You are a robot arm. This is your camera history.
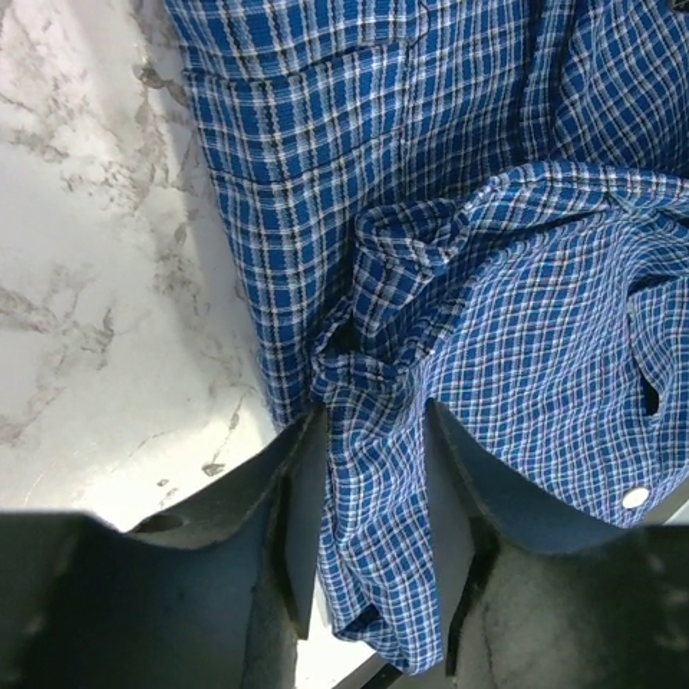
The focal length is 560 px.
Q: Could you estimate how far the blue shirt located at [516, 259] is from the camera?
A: approximately 148 mm
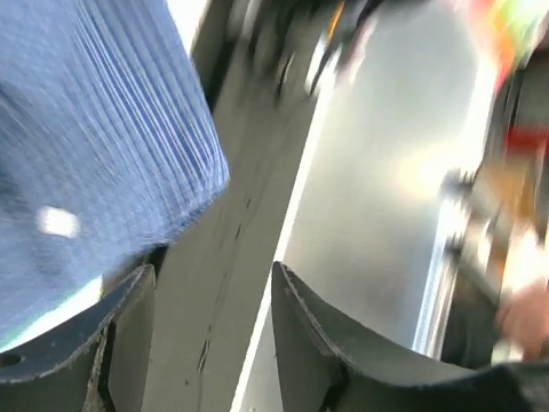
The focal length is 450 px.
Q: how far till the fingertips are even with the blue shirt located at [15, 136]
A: approximately 70 mm
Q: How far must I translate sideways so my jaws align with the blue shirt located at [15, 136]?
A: left 85 mm
